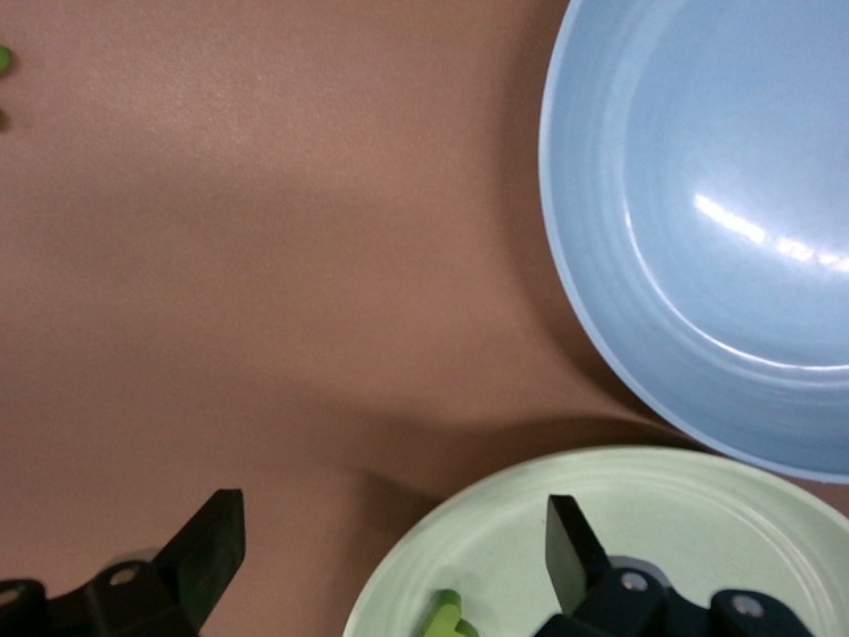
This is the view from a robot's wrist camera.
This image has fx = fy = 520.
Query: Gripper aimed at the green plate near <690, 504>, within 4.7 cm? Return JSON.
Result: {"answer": false}
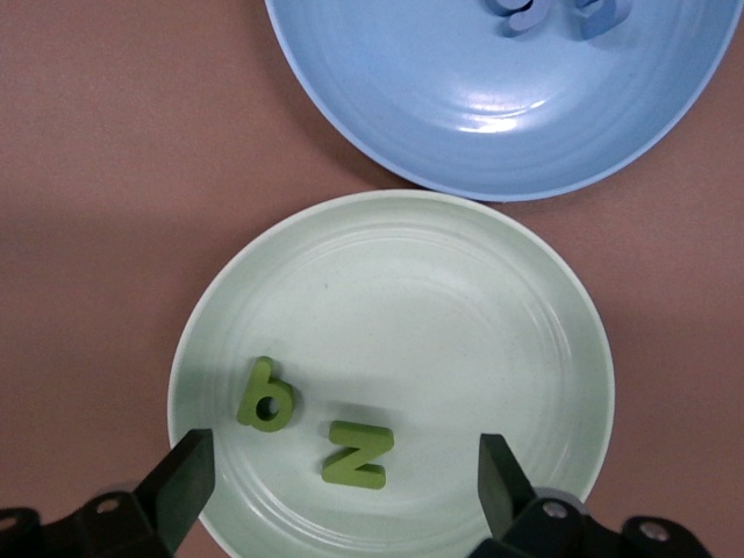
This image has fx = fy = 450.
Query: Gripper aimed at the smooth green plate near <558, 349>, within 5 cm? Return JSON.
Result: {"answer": false}
